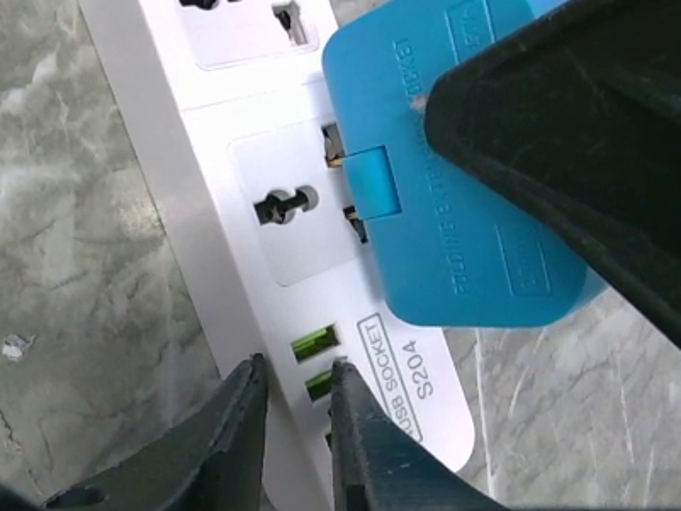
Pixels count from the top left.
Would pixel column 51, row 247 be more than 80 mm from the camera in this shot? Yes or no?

yes

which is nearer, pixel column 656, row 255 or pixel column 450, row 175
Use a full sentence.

Of pixel column 656, row 255 and pixel column 450, row 175, the shallower in depth is pixel column 656, row 255.

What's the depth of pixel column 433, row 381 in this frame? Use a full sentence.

Pixel column 433, row 381 is at a depth of 164 mm.

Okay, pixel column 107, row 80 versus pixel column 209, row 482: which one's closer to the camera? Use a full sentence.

Of pixel column 107, row 80 and pixel column 209, row 482, nearest the camera position is pixel column 209, row 482.

